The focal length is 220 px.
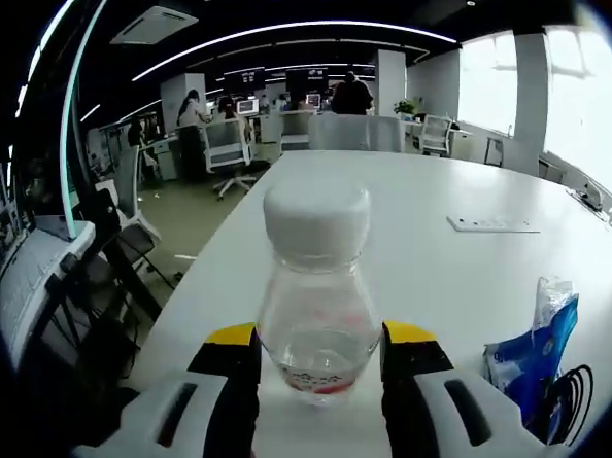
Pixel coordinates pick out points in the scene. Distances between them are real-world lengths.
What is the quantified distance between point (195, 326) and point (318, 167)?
578mm

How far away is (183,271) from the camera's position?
1.43 m

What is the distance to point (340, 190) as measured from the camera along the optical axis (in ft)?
0.20

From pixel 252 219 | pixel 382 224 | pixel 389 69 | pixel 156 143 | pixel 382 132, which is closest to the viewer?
pixel 382 224

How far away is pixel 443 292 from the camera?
224 millimetres

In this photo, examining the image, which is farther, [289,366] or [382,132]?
[382,132]

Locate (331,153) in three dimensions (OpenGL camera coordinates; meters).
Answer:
(0.097, 0.297, -0.822)

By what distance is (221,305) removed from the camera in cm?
23.8

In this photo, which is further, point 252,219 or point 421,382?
point 252,219

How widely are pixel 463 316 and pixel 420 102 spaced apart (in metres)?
6.39

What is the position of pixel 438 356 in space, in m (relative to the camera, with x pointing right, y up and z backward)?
(0.049, -0.049, -0.061)

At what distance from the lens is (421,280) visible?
248 mm

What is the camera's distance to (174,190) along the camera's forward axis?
2.93m

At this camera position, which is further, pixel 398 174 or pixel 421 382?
pixel 398 174

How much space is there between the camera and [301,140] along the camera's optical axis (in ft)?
7.23

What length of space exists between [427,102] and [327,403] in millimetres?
6223

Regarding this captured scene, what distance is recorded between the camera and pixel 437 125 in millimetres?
2445

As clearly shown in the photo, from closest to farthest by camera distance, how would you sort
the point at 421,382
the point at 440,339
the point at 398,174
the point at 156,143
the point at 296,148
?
the point at 421,382 < the point at 440,339 < the point at 398,174 < the point at 296,148 < the point at 156,143

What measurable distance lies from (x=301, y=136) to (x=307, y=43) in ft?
12.81

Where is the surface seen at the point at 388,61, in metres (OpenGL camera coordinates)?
(2.027, 4.318, -4.033)

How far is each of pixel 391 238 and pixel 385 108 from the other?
222.77 inches

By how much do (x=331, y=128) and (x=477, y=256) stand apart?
81.1cm

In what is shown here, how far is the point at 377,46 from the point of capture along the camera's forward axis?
3.87 meters
